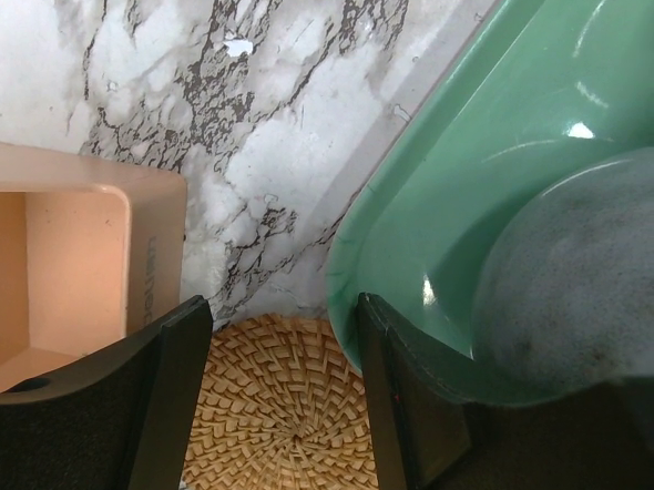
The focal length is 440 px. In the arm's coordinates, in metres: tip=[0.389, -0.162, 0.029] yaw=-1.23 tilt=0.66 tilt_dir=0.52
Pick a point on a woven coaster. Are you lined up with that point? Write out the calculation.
Woven coaster: pixel (280, 436)
Where the gripper would land, going straight down: (288, 293)
Gap right in the picture ≈ -0.003 m
Gap up in the picture ≈ -0.058 m
Picture right, in the arm's axes = (cos(yaw), sin(yaw)) = (cos(-1.23), sin(-1.23)) = (0.334, -0.942)
Picture up, in the arm's axes = (-sin(yaw), cos(yaw)) = (0.942, 0.334)
Move = gap right · picture right + gap up · picture up = -0.003 · (0.334, -0.942) + (-0.058) · (0.942, 0.334) = (-0.056, -0.017) m
New position = tip + move = (0.389, -0.162) + (-0.056, -0.017) = (0.333, -0.179) m
Length of the move = √((-0.056)² + (-0.017)²) = 0.059 m
Lined up (within 0.02 m)? 0.059 ≥ 0.02, so no
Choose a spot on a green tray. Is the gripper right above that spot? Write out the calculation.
Green tray: pixel (544, 98)
Where the gripper would land, going straight down: (288, 293)
Gap right in the picture ≈ 0.081 m
Gap up in the picture ≈ 0.068 m
Picture right, in the arm's axes = (cos(yaw), sin(yaw)) = (cos(-1.23), sin(-1.23)) = (0.334, -0.942)
Picture up, in the arm's axes = (-sin(yaw), cos(yaw)) = (0.942, 0.334)
Move = gap right · picture right + gap up · picture up = 0.081 · (0.334, -0.942) + 0.068 · (0.942, 0.334) = (0.091, -0.054) m
New position = tip + move = (0.389, -0.162) + (0.091, -0.054) = (0.480, -0.216) m
Length of the move = √(0.091² + (-0.054)²) = 0.106 m
Lined up (within 0.02 m)? 0.106 ≥ 0.02, so no
